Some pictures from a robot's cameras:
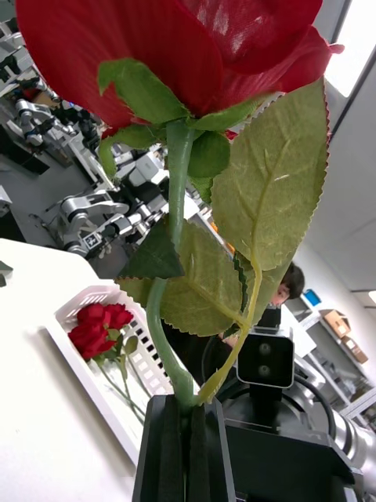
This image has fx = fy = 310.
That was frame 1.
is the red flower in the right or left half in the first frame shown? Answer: left
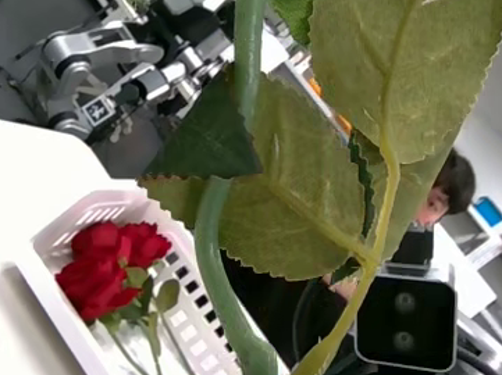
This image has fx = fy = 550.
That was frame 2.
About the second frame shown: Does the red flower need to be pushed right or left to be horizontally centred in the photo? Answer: right
